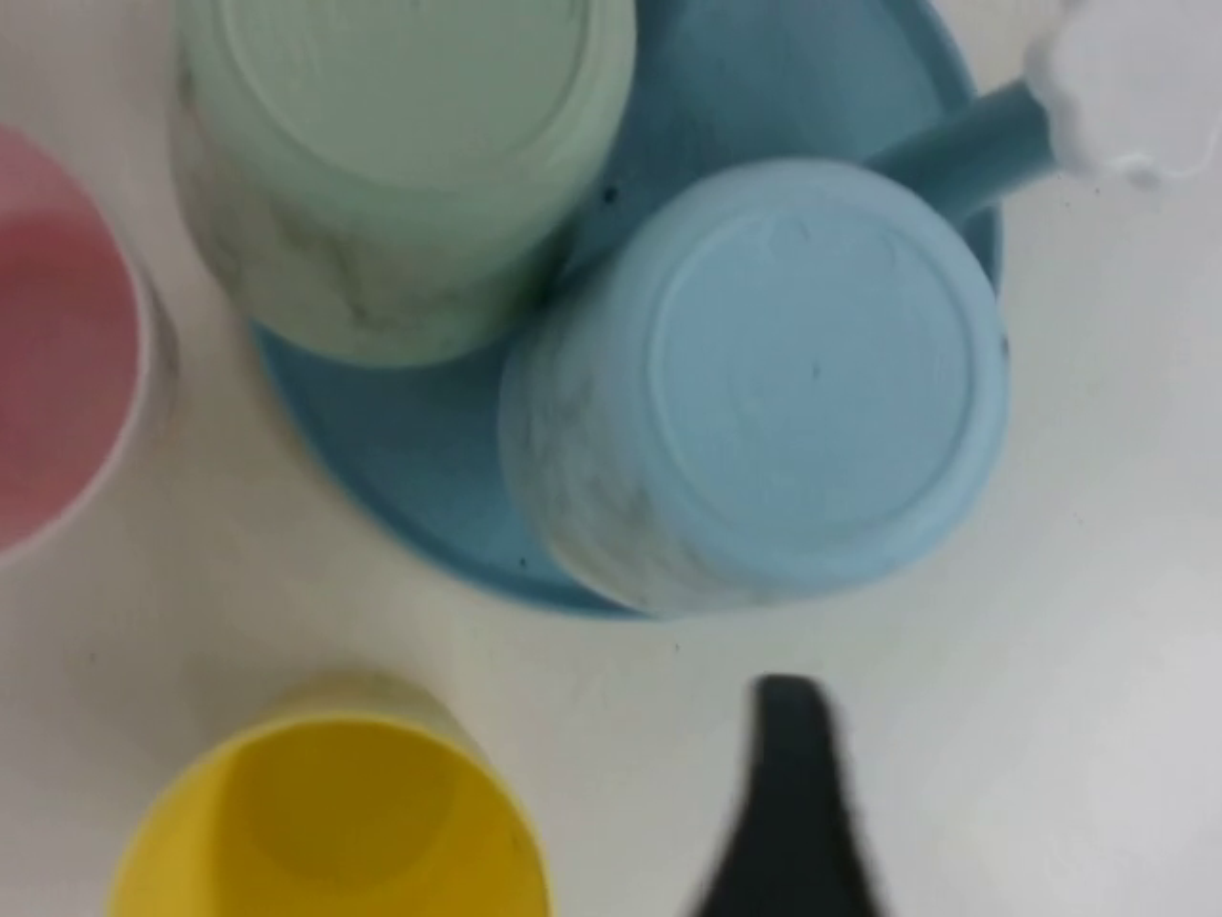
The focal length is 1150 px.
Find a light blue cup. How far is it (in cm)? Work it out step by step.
Position in the image: (757, 411)
Endpoints: (737, 169), (862, 582)
Apparent span = √((862 − 737)² + (582 − 169)²) = 432 px
True span ≈ 6.0 cm
Depth = focal length × true span / apparent span = 1150 × 6.0 / 432 = 16.0 cm
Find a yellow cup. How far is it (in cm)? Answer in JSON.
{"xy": [354, 803], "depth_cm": 28.4}
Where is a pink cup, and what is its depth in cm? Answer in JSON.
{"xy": [86, 339], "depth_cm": 26.3}
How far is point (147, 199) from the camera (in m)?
0.282
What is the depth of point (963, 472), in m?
0.161
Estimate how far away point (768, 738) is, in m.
0.097
